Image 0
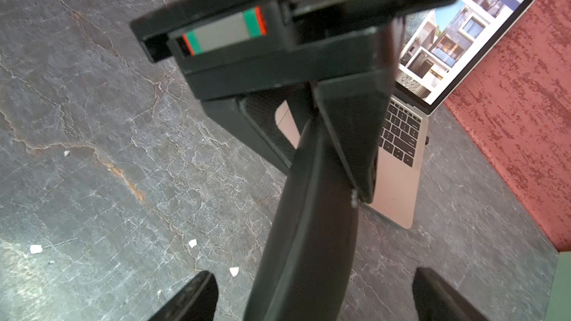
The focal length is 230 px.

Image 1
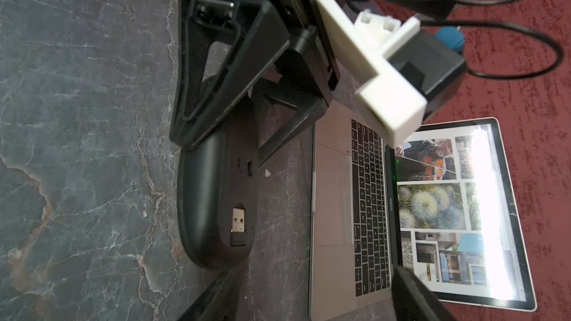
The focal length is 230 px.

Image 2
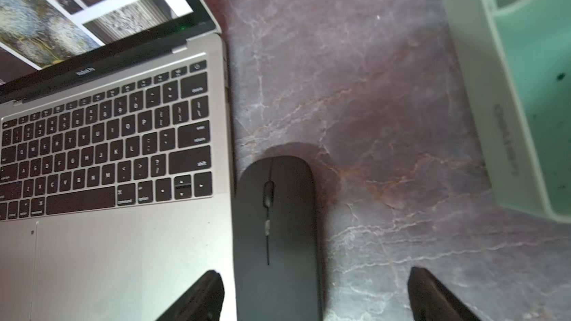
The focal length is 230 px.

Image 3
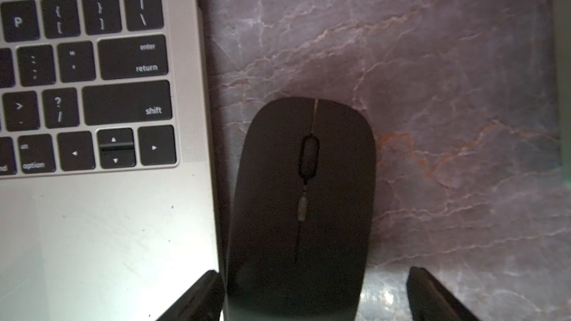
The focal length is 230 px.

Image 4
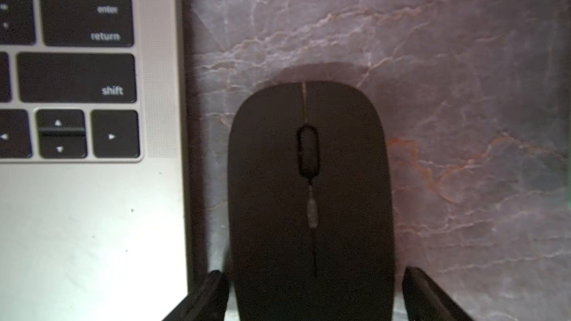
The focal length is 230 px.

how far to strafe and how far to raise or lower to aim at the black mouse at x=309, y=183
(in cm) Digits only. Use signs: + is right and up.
[-0.2, 4.4]

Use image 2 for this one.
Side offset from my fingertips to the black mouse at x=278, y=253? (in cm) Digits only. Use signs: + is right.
-2.4

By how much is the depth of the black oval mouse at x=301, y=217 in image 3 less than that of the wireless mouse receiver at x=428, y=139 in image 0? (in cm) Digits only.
31.5

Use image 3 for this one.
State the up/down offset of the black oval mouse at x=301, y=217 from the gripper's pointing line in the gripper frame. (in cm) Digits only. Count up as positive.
2.5

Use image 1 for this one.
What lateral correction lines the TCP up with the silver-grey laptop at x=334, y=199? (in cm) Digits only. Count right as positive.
3.0

